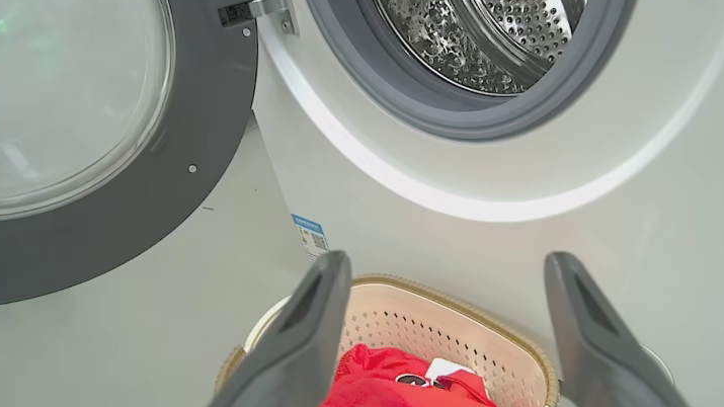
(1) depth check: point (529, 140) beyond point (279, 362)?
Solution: yes
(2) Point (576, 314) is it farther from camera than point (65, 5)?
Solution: no
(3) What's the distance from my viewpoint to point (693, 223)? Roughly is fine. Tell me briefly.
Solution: 34 cm, roughly.
